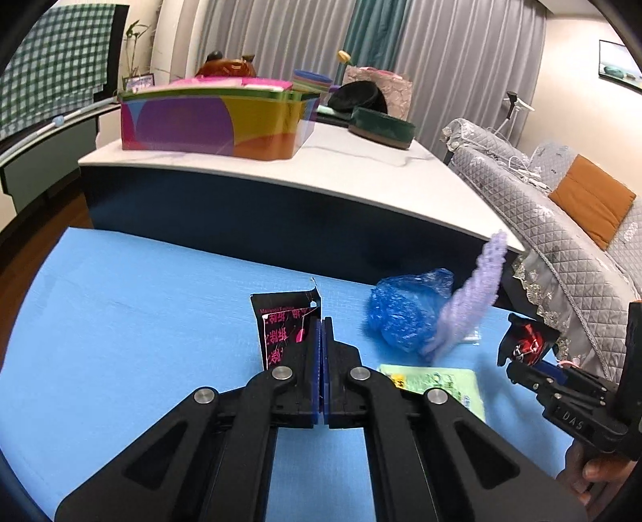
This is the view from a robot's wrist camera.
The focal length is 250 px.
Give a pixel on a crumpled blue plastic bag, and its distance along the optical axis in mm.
x=406, y=310, 205 millimetres
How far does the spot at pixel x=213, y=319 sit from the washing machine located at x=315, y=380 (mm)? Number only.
Not found.
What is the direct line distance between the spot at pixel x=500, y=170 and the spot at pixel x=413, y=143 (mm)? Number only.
668
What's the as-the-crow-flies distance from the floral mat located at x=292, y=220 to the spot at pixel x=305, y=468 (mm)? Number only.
Not in frame.
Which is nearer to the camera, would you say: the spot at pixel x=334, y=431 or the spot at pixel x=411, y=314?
spot at pixel x=334, y=431
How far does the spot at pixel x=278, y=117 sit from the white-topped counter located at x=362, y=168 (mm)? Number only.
118
